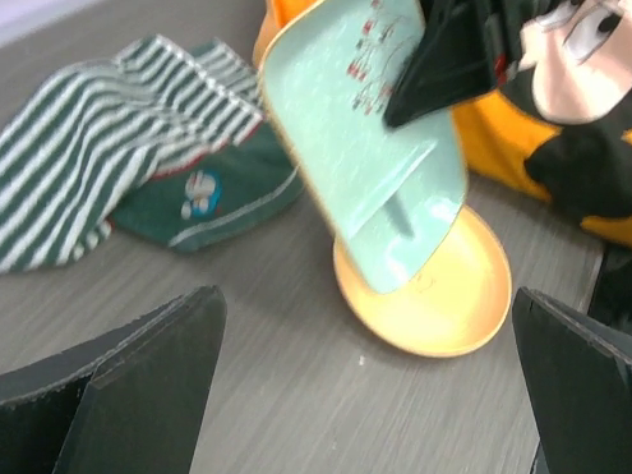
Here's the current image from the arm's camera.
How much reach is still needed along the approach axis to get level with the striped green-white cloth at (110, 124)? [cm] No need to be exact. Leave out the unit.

28

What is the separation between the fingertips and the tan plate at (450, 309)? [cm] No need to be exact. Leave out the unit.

40

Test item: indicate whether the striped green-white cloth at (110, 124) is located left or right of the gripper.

left

